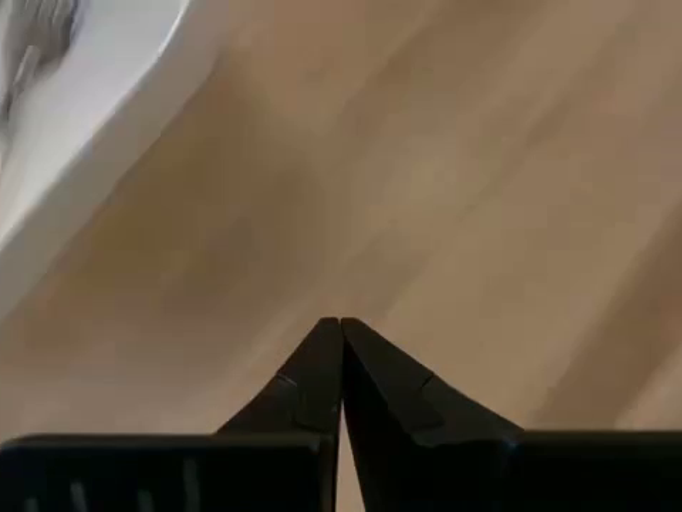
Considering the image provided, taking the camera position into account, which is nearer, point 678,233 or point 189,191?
point 189,191

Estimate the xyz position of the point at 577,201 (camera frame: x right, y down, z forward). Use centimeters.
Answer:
(10.0, -2.3, 20.4)

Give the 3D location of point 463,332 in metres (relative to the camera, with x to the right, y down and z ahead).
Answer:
(0.050, 0.031, 0.194)

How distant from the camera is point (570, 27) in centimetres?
20.6

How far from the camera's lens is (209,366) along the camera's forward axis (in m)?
0.176

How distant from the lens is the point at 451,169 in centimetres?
19.5

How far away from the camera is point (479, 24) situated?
19.9 cm

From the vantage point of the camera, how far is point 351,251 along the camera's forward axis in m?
0.187

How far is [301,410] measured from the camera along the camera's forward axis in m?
0.062

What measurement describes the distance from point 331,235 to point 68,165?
0.322ft

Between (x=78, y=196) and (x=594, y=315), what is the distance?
0.216 metres

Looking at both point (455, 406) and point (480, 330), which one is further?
point (480, 330)

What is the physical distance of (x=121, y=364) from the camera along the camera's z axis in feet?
0.557

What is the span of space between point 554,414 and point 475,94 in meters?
0.138

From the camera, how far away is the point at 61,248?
0.547 ft

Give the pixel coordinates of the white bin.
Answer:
(56, 169)

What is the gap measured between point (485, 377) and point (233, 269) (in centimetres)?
11.2

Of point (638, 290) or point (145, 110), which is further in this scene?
point (638, 290)
